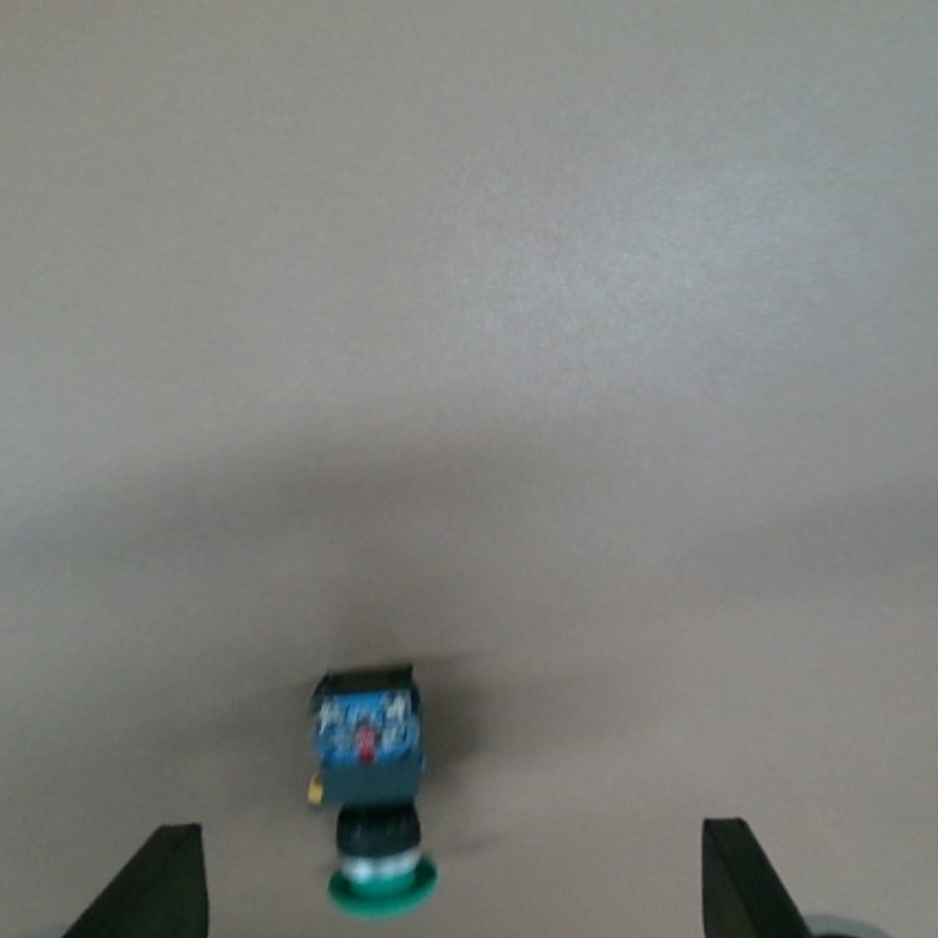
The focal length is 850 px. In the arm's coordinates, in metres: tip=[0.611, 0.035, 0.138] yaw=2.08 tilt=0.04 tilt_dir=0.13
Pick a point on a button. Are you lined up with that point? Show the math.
Button: at (372, 777)
Going straight down, the gripper lands at: (482, 634)
Offset right in the picture ≈ -0.036 m
Offset up in the picture ≈ -0.042 m
Picture right, in the arm's axes = (cos(yaw), sin(yaw)) = (cos(2.08), sin(2.08)) = (-0.487, 0.873)
Picture up, in the arm's axes = (-sin(yaw), cos(yaw)) = (-0.873, -0.487)
Move = offset right × picture right + offset up × picture up = -0.036 × (-0.487, 0.873) + (-0.042) × (-0.873, -0.487) = (0.054, -0.011) m
New position = tip + move = (0.611, 0.035) + (0.054, -0.011) = (0.665, 0.024) m
Distance to move = √(0.054² + (-0.011)²) = 0.055 m
Lined up (within 0.02 m)? 0.055 ≥ 0.02, so no
